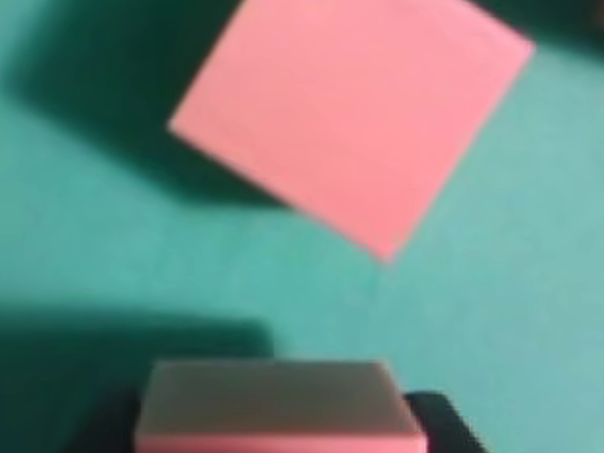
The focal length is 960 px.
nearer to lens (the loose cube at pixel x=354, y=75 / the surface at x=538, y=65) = The loose cube at pixel x=354, y=75
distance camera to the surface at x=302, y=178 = 4 inches
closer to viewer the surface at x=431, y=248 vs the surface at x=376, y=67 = The surface at x=376, y=67
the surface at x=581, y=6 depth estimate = 5 inches
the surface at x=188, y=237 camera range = 6 inches
